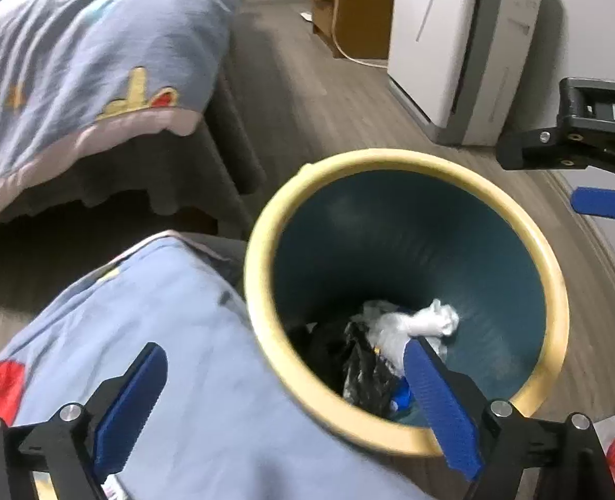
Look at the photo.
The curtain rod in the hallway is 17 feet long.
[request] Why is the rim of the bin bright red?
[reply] The rim isn't red; it's a pale yellow.
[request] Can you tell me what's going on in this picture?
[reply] A gripper with blue pads is near a round bin holding some trash, with light blue printed bedding beside it and a white appliance standing on a wood-look floor.
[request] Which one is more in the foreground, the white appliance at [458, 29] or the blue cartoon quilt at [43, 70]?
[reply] blue cartoon quilt
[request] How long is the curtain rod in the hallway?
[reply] 17 feet
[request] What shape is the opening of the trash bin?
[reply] Round
